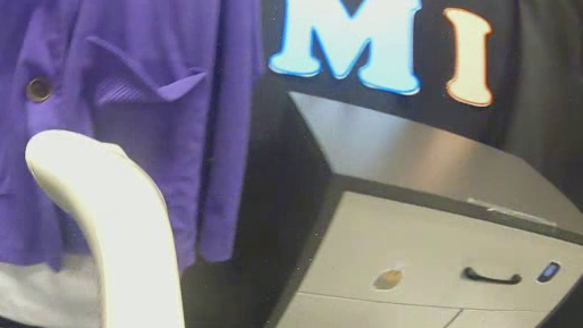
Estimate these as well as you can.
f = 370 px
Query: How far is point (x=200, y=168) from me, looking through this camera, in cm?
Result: The camera is 33.4 cm from point (x=200, y=168).
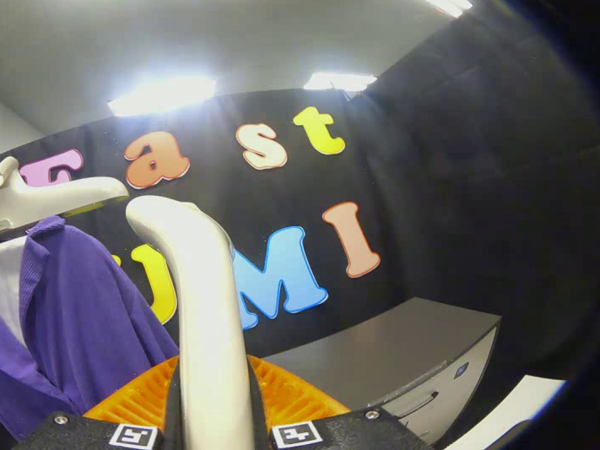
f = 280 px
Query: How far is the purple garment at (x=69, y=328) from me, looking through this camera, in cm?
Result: The camera is 21.9 cm from the purple garment at (x=69, y=328).
